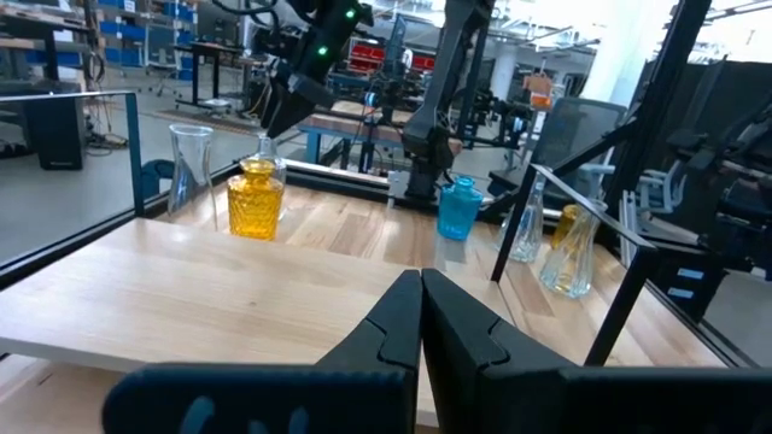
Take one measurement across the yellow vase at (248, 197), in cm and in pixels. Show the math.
Actual size ≈ 6.6 cm
Edges: (228, 194), (279, 202)
Size in the image = √((279 − 228)² + (202 − 194)²) = 52 px
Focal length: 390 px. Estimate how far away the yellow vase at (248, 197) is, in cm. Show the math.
Distance = focal length × actual size ÷ size in the image = 390 × 6.6 ÷ 52 = 49.5 cm
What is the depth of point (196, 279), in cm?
34.1
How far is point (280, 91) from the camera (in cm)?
50.9
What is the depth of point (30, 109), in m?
2.90
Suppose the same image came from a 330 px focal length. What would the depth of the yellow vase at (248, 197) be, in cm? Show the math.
Distance = focal length × actual size ÷ size in the image = 330 × 6.6 ÷ 52 = 41.9 cm
